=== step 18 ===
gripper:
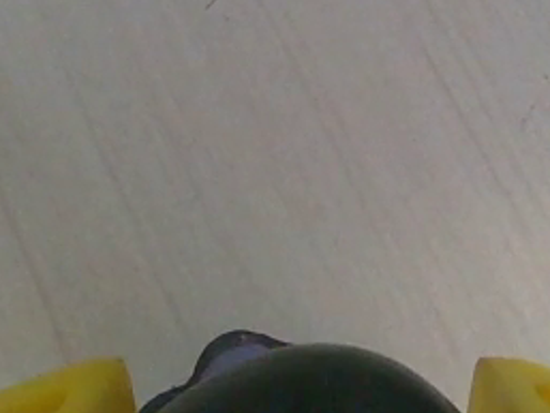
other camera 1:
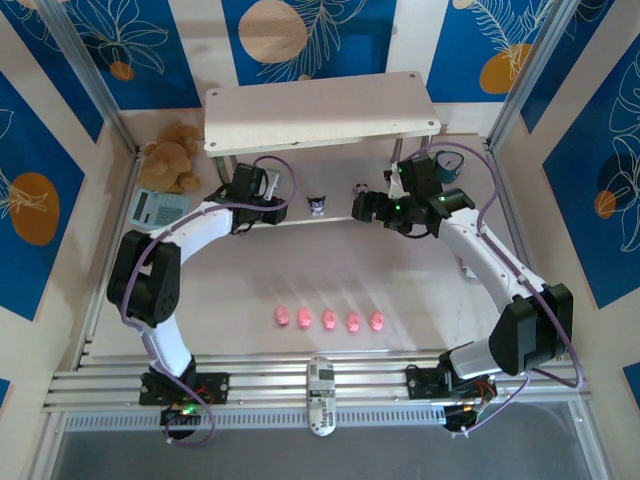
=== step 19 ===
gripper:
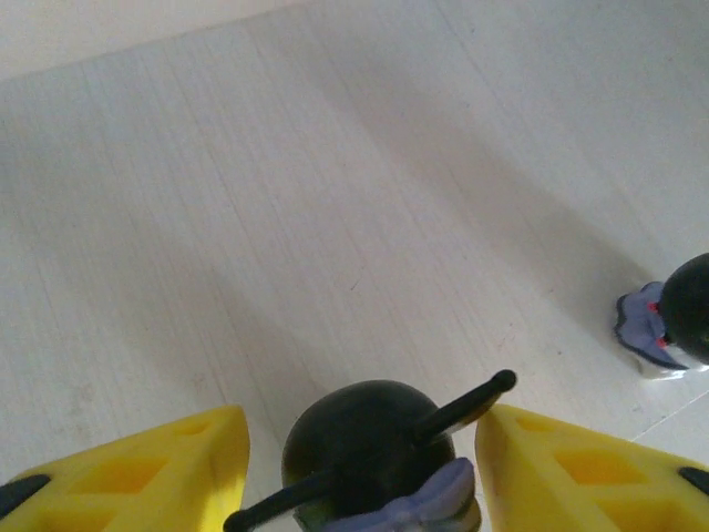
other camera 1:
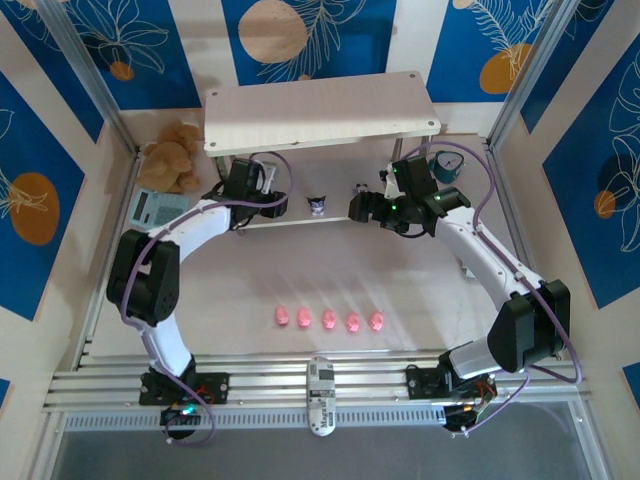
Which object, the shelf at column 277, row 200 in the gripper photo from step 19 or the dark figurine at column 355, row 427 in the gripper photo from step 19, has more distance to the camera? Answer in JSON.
{"value": "shelf"}
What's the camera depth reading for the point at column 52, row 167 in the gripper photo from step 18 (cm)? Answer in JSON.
{"value_cm": 12.0}
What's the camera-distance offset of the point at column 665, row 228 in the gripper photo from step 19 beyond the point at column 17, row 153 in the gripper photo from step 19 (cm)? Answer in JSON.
{"value_cm": 2.3}
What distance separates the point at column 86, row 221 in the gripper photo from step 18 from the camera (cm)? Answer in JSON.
{"value_cm": 12.0}
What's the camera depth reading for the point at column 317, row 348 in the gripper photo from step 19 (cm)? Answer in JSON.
{"value_cm": 13.4}
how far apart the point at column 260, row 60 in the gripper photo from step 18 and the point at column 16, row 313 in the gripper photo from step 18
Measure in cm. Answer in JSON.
{"value_cm": 5.0}
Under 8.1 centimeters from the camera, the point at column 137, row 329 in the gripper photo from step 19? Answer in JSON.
{"value": false}
